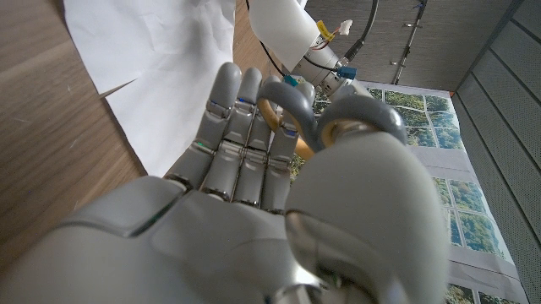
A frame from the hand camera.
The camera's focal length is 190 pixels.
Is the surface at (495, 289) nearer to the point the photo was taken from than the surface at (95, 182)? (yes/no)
no
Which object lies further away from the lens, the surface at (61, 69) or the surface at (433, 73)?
surface at (433, 73)
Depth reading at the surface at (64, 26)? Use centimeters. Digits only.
16.4
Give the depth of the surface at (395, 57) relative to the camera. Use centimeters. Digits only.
179.2
